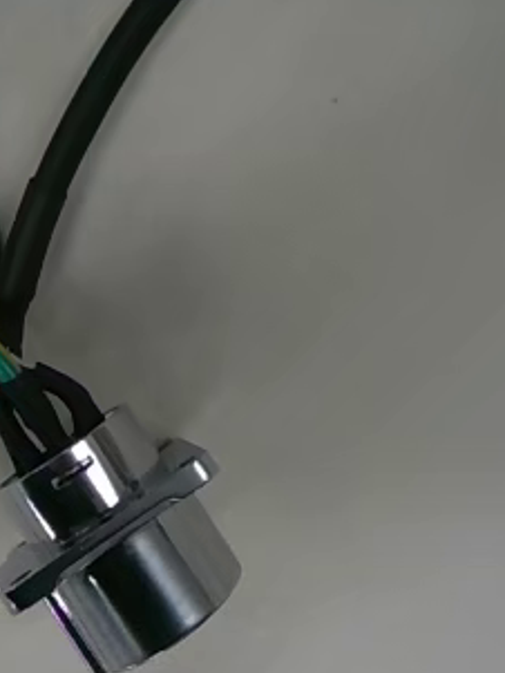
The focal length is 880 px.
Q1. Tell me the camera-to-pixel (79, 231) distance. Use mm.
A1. 128 millimeters.

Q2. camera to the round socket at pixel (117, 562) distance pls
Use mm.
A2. 115 millimeters.

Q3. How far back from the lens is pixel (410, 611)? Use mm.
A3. 162 millimeters.

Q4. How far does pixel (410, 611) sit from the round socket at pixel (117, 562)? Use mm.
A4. 69 millimeters.

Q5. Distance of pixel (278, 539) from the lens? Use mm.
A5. 153 millimeters.

